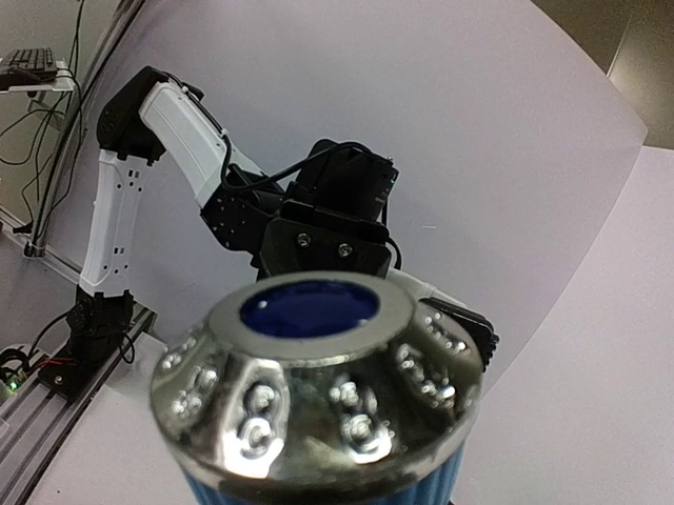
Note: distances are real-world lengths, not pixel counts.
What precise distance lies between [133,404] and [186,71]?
568 mm

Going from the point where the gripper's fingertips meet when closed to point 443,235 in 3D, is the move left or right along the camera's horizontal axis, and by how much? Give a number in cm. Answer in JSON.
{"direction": "right", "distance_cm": 21.6}

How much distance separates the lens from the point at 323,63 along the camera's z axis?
56.1 cm

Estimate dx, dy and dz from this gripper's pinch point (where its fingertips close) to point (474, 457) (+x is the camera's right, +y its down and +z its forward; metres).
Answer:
(0.336, 0.424, 0.615)

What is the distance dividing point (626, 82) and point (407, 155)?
104.5 cm

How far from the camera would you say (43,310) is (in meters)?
0.51

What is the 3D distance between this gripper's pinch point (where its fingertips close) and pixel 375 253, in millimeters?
105

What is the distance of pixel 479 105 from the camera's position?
23.33 inches

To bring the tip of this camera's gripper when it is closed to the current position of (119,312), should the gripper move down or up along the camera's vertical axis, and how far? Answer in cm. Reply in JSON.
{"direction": "down", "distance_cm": 3.5}

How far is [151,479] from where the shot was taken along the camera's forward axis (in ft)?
1.27

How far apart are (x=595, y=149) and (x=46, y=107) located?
46.34 inches

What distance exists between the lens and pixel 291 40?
0.55 m

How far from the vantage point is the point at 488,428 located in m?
0.73

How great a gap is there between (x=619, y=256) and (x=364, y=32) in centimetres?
68.2

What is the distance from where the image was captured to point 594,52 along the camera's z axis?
89.9 cm

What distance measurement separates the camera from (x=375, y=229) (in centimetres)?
20.3

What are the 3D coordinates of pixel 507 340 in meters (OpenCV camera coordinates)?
(0.410, 0.201, 0.755)

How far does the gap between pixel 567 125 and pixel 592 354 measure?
465 millimetres

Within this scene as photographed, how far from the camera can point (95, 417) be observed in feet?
1.37

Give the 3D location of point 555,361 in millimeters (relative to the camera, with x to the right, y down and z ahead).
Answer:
(485, 232, 653)

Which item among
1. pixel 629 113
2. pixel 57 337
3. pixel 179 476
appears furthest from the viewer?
pixel 629 113

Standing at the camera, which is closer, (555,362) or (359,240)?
(359,240)

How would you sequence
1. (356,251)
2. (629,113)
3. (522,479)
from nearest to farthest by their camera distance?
(356,251) → (522,479) → (629,113)

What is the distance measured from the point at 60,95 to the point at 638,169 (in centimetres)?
128.9

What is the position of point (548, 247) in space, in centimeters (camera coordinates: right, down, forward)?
(47.5, -1.2, 69.2)

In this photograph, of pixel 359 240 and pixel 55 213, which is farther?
pixel 55 213

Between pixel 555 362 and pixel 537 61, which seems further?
pixel 555 362
